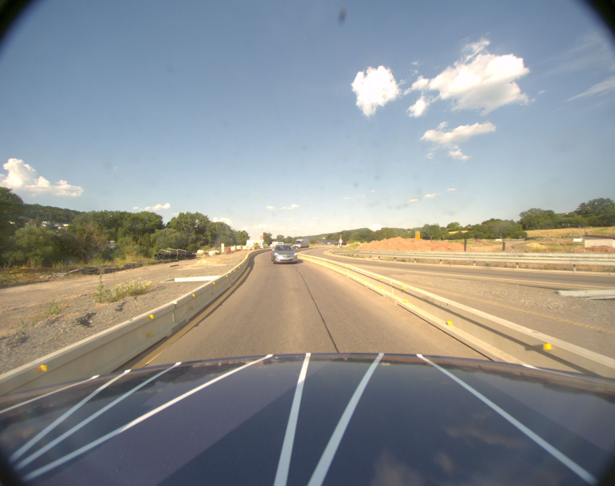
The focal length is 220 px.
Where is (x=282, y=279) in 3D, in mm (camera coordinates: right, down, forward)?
(-1209, 1542, 9904)

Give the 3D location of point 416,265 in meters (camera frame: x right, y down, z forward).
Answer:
(7.91, 1.49, 15.92)

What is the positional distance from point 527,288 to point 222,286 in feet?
33.0

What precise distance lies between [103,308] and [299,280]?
641cm

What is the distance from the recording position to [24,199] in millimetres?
78759

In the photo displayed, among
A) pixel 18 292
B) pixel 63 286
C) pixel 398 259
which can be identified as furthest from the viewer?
pixel 398 259

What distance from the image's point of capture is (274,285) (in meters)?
8.53

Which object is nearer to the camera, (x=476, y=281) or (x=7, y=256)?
(x=476, y=281)

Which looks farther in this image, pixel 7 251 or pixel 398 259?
pixel 7 251

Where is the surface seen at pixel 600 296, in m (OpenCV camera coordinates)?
(7.22, 1.26, 5.34)

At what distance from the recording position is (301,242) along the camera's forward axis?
171 feet

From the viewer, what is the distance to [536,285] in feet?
25.5

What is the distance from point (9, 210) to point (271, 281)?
403 ft

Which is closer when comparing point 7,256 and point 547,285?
point 547,285

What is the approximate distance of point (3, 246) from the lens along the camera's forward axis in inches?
2845

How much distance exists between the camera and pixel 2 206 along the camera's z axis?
73.9 meters

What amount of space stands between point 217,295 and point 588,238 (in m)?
95.9

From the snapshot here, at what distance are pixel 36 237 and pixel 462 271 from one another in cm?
11923

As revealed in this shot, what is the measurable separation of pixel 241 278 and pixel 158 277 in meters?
6.14

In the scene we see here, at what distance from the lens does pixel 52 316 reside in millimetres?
5952

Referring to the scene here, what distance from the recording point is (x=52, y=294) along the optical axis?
9.19 meters

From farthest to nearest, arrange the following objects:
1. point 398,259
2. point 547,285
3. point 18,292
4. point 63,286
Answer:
1. point 398,259
2. point 63,286
3. point 18,292
4. point 547,285

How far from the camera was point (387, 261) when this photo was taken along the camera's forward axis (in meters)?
18.6
